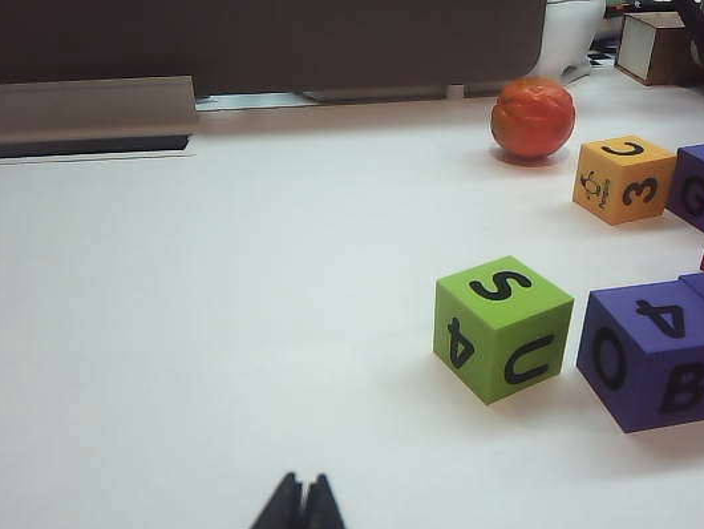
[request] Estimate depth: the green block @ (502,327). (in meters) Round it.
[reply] 0.29 m
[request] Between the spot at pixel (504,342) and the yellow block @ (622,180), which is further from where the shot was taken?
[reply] The yellow block @ (622,180)
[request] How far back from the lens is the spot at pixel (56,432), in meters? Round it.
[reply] 0.31 m
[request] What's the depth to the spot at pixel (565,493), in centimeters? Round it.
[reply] 26 cm
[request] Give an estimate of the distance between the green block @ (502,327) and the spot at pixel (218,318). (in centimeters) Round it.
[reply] 18 cm
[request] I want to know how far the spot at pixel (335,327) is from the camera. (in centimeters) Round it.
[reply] 37 cm
